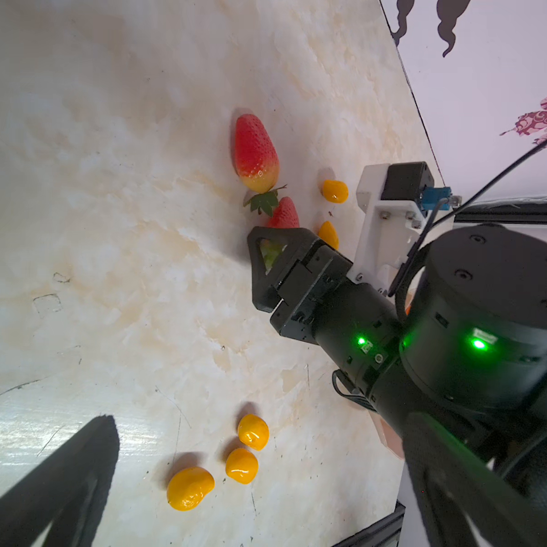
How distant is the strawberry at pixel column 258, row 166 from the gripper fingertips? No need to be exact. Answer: 19 centimetres
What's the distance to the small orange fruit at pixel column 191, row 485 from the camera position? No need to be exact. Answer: 24 centimetres
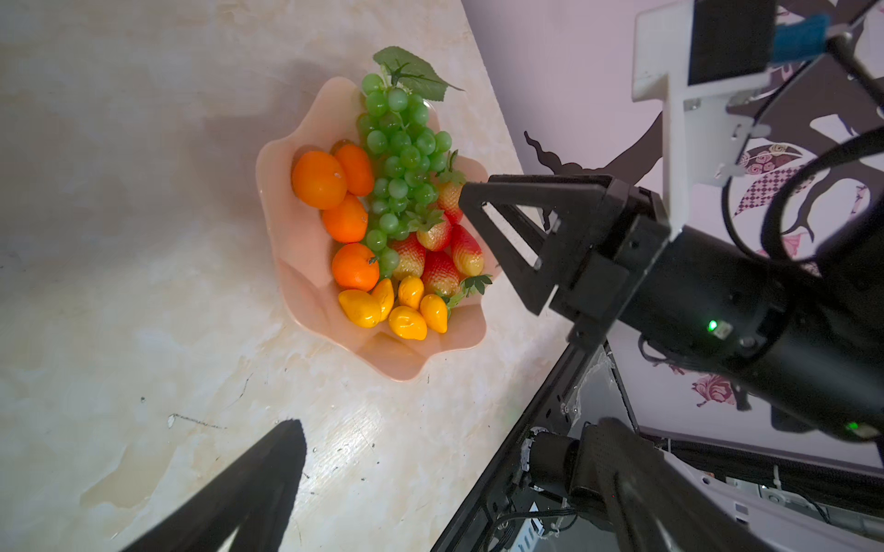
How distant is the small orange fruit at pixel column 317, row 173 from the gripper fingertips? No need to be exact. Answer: 20 centimetres
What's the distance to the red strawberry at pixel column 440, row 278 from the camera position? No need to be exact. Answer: 32 centimetres
